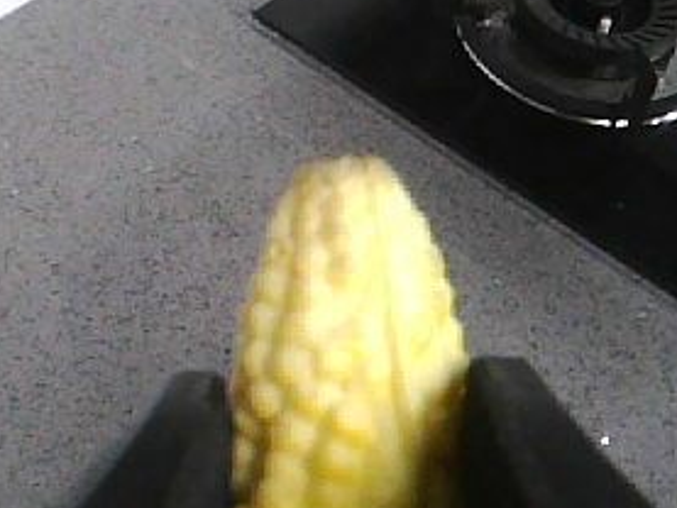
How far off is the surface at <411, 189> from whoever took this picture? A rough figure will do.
roughly 0.67 m
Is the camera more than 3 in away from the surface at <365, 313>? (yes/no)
yes
